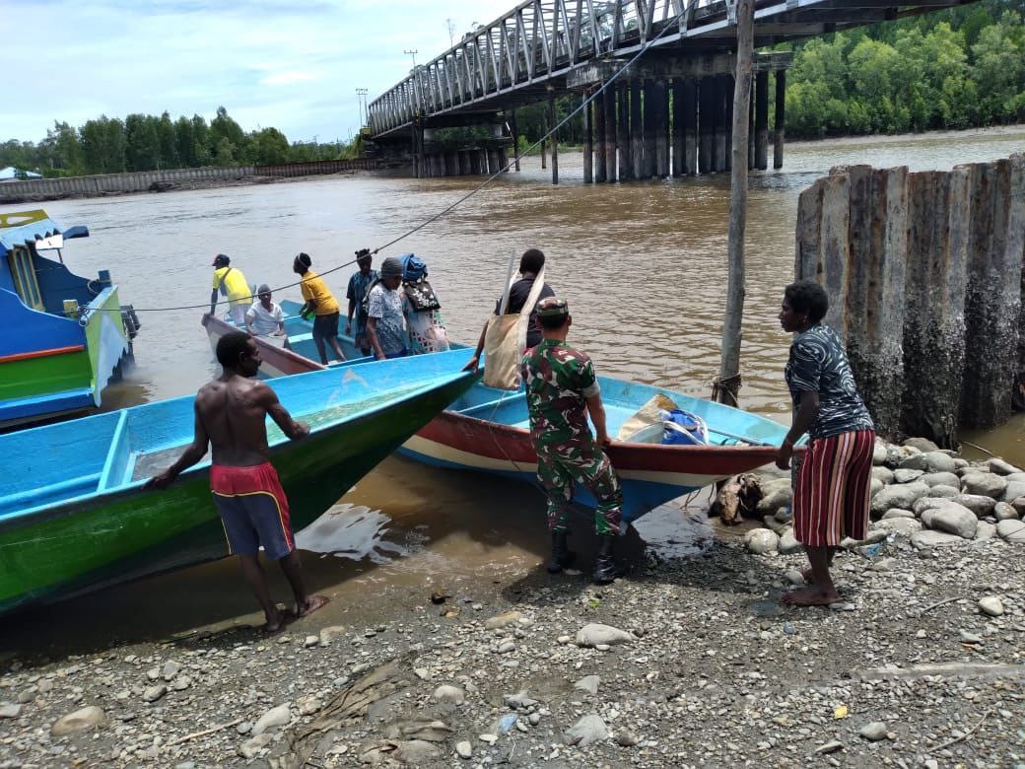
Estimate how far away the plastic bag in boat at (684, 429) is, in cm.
558.2
